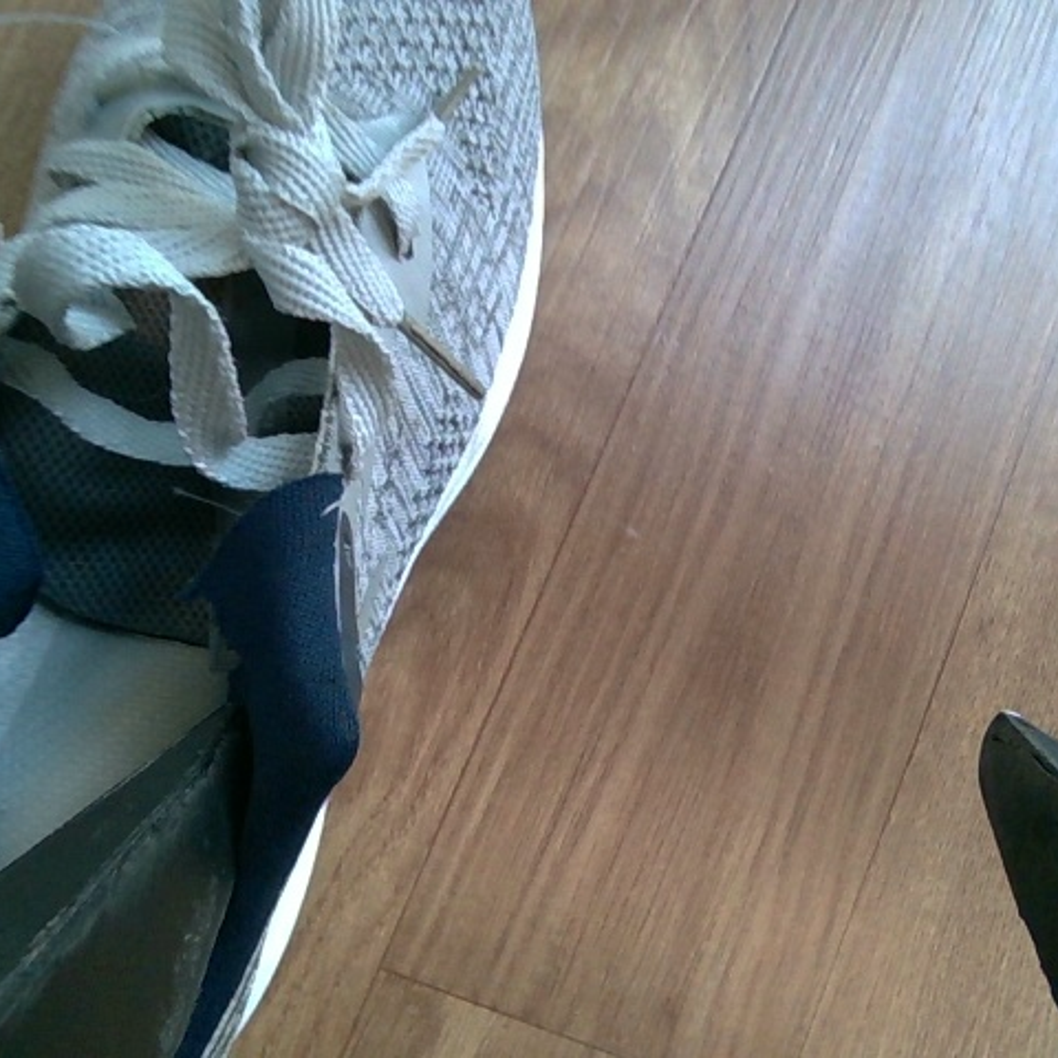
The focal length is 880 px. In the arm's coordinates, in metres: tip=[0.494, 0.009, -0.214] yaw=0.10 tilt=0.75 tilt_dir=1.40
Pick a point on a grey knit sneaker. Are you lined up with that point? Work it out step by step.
Grey knit sneaker: at (455, 210)
Spot straight below the gripper: (459, 721)
Error right in the picture ≈ -0.016 m
Error up in the picture ≈ 0.082 m
Picture right, in the arm's axes = (cos(yaw), sin(yaw)) = (cos(0.10), sin(0.10)) = (0.995, 0.100)
Picture up, in the arm's axes = (-sin(yaw), cos(yaw)) = (-0.100, 0.995)
Move = error right · picture right + error up · picture up = -0.016 · (0.995, 0.100) + 0.082 · (-0.100, 0.995) = (-0.024, 0.080) m
Goal = tip + move = (0.494, 0.009) + (-0.024, 0.080) = (0.470, 0.089) m
Distance to move = √((-0.024)² + 0.080²) = 0.084 m
Lined up (within 0.02 m)? 0.084 ≥ 0.02, so no
